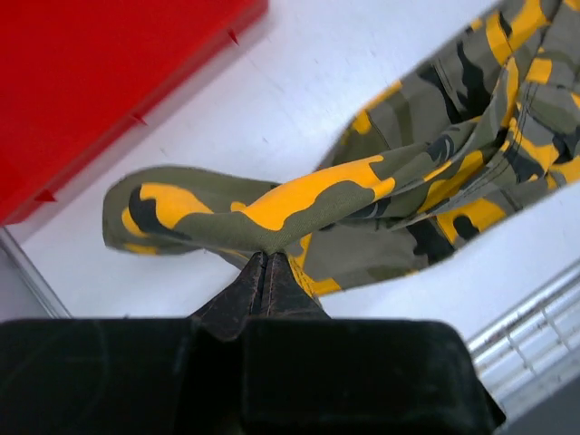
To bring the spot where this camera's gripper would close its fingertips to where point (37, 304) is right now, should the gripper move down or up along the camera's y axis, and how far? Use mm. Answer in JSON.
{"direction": "down", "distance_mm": 88}

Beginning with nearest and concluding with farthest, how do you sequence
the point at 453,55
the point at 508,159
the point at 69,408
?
the point at 69,408, the point at 508,159, the point at 453,55

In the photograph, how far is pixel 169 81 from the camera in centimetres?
37.5

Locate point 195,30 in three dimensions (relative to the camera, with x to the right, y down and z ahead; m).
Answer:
(-0.101, -0.219, 0.406)

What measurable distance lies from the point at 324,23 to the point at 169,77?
19.5 centimetres

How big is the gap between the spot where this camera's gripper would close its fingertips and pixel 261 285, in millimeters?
44

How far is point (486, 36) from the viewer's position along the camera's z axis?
15.19 inches

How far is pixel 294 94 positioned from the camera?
1.385 feet

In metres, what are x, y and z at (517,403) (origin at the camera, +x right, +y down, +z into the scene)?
(0.290, 0.226, 0.434)

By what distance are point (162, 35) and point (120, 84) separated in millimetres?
75

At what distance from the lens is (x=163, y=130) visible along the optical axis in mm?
424

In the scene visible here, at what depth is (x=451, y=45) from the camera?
401 millimetres

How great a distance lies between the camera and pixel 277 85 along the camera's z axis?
42.2 cm

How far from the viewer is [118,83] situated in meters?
0.412

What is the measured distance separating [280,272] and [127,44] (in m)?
0.409

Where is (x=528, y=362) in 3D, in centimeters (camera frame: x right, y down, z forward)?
(30.3, 17.4, 43.3)

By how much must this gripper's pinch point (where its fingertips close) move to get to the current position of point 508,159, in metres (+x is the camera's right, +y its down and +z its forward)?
(0.212, -0.073, 0.173)

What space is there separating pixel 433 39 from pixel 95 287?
50.8 cm

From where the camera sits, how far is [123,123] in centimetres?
40.0

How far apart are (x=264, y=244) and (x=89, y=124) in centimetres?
36.5

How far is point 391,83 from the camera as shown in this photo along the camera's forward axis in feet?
1.379

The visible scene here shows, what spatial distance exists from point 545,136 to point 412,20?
0.207 meters

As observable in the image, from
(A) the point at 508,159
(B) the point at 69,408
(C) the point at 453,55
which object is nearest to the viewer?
(B) the point at 69,408

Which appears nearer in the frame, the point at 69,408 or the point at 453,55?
the point at 69,408

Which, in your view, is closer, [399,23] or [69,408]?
[69,408]

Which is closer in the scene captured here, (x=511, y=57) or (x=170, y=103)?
(x=511, y=57)

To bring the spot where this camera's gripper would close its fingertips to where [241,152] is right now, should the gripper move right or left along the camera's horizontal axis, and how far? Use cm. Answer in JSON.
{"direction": "left", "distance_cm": 4.4}
